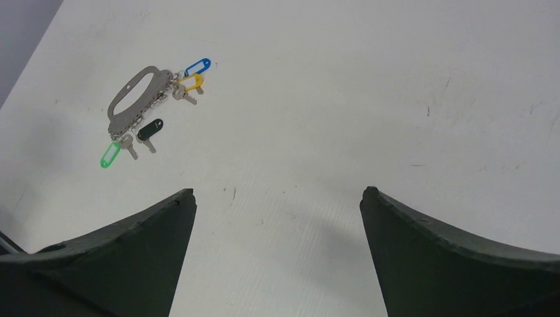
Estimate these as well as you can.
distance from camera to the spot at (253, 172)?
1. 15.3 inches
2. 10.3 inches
1.
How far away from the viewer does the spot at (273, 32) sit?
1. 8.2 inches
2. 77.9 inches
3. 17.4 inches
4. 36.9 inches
3.
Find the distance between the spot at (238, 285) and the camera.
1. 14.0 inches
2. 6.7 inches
1.
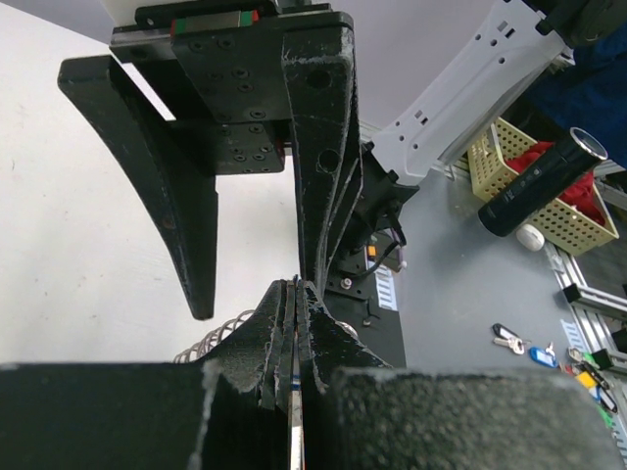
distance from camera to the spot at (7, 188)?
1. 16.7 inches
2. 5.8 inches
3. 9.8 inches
1.
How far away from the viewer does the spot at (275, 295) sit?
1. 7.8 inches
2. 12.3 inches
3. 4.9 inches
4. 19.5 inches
3.
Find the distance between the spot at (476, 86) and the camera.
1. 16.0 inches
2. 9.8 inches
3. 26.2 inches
1.
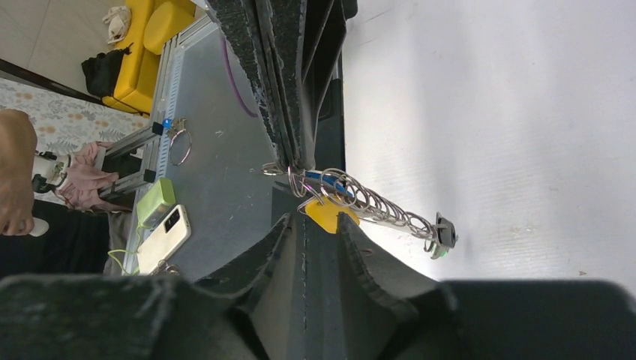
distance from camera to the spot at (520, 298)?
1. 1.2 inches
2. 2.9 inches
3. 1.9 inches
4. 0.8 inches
1.
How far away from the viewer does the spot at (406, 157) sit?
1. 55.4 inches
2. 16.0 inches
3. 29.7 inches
2.
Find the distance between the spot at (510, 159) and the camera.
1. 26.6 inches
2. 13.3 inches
2.
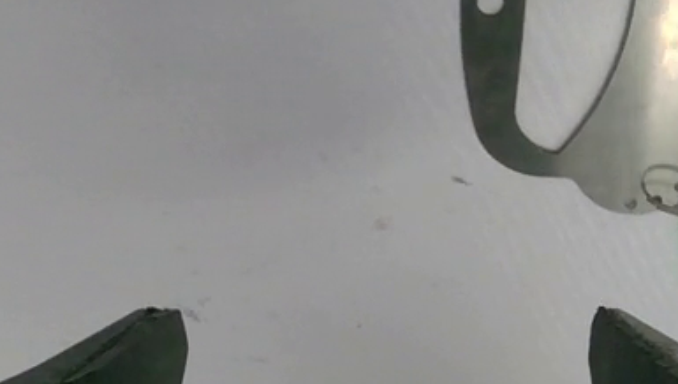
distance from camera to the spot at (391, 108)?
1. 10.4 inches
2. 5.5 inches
1.
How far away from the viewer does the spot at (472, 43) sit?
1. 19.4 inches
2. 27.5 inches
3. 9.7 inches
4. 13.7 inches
3.
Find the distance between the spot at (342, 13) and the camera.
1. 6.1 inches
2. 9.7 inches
2.
